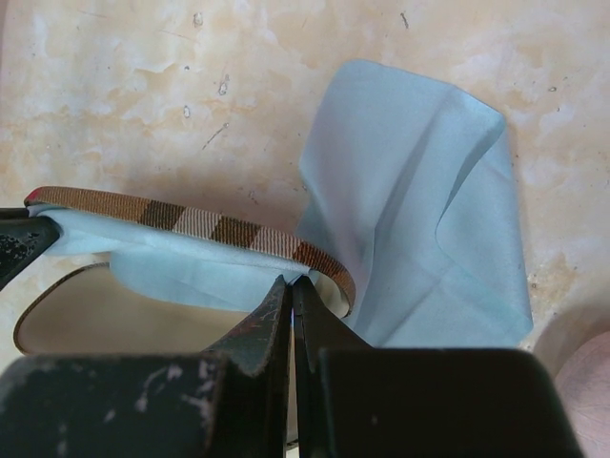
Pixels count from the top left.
distance camera the point at column 480, row 207
(Unit: inches)
5.8 in from the camera.
How far is the point at column 566, row 171 from me, looking through this camera in inches?
Roughly 5.8 in from the viewpoint.
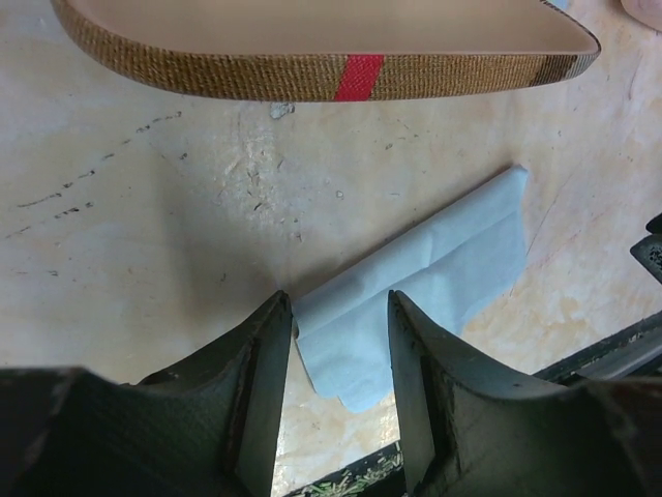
distance camera the point at column 469, row 133
(Unit: inches)
7.2 in from the camera.
How far is the point at column 166, row 322 from me, looking through this camera in inches?
Roughly 5.2 in from the viewpoint.
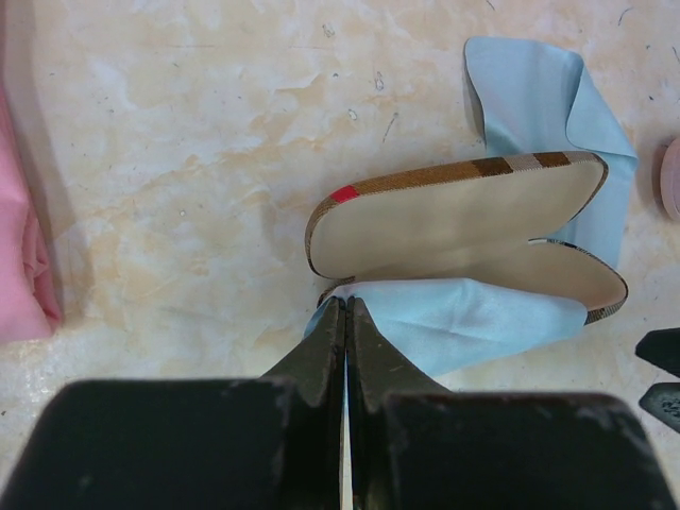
distance camera the point at column 290, row 190
(Unit: inches)
8.4 in from the camera.
How far is the point at column 45, row 189 from me, looking through this camera in inches?
Roughly 7.3 in from the viewpoint.
